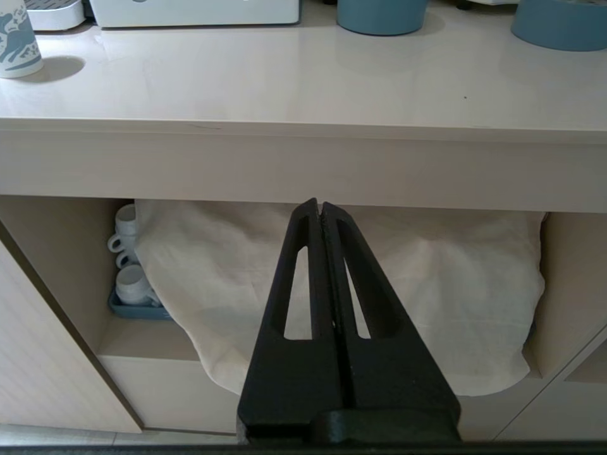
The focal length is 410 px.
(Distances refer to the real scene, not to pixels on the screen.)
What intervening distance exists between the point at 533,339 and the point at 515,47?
20.20 inches

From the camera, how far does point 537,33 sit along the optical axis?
51.3 cm

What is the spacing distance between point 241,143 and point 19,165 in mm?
252

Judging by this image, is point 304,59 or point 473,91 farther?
point 304,59

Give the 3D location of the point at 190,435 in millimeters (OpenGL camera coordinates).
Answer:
(-275, -506, -983)

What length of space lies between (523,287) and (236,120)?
0.574 meters

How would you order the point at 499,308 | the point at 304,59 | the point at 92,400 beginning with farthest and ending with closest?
1. the point at 92,400
2. the point at 499,308
3. the point at 304,59

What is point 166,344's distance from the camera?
759mm

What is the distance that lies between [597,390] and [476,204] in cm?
54.6

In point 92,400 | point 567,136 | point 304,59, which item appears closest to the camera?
point 567,136

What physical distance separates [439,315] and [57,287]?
616 millimetres

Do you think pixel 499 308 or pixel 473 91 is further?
pixel 499 308

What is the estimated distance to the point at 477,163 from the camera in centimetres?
40.9

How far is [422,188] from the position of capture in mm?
434

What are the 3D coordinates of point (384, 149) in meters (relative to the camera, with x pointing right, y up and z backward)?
(0.077, 0.075, -0.399)

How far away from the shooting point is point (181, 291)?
72.0cm

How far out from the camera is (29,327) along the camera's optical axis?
65.2 cm

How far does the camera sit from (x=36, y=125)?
0.392 m

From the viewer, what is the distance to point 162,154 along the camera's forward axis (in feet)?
1.356

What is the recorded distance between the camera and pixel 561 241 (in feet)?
2.261

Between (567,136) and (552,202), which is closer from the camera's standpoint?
(567,136)

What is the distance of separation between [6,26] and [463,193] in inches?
19.94

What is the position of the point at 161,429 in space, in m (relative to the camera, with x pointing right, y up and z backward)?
(-0.349, -0.496, -0.990)
